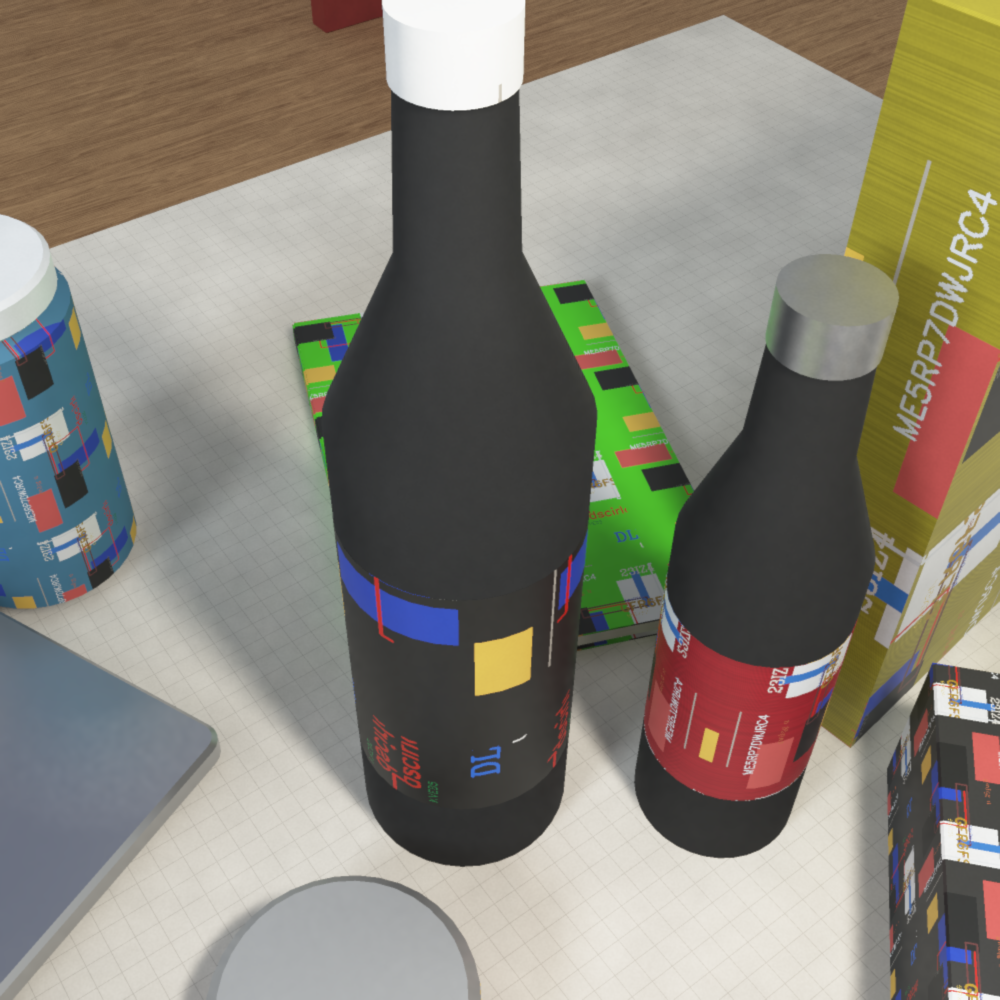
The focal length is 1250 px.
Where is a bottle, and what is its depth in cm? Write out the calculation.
Position in the image: (460, 464)
Endpoints: (323, 433), (595, 433)
Size in pixels = 595 - 323 = 272 px
Actual size ≈ 7.3 cm
Depth = focal length * actual size / size in pixels = 1250 * 7.3 / 272 = 33.5 cm
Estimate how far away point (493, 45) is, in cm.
25.7
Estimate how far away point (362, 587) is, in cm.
36.0
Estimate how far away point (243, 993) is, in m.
0.38
